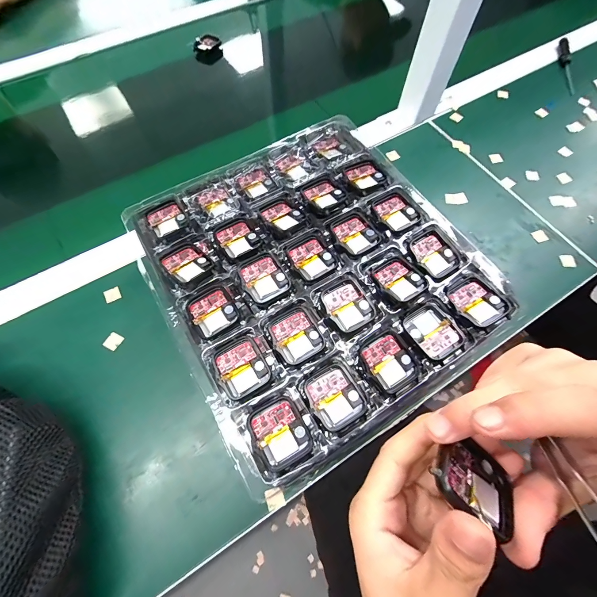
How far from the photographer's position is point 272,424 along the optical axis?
0.216 meters

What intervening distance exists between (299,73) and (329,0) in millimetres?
256

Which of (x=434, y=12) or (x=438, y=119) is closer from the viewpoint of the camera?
(x=434, y=12)

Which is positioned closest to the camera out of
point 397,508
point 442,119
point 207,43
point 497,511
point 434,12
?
point 497,511

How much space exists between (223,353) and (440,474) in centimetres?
16.5

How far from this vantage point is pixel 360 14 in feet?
3.555

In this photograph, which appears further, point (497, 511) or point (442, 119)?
point (442, 119)

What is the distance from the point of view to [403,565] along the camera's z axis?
0.156m

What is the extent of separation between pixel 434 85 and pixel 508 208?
188mm

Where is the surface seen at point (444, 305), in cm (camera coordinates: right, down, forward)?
(12.4, 0.6, 25.5)

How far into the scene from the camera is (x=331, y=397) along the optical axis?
22.7 cm

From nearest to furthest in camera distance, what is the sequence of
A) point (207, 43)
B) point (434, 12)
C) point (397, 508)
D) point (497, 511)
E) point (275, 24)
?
point (497, 511) → point (397, 508) → point (434, 12) → point (207, 43) → point (275, 24)

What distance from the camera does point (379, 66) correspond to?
1173mm

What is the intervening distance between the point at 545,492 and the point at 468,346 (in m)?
0.115

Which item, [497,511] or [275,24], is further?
[275,24]

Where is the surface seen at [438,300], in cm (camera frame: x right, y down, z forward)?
(12.0, 0.2, 25.6)

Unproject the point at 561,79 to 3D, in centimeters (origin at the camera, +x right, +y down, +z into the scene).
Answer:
(44.7, -37.1, 50.7)

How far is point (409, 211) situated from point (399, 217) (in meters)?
0.011

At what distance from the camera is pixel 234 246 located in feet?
0.925

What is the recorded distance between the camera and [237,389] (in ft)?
0.748

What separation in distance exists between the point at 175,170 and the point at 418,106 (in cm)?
89.3

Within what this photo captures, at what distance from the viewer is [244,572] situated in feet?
2.602

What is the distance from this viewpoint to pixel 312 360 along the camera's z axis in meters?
0.243
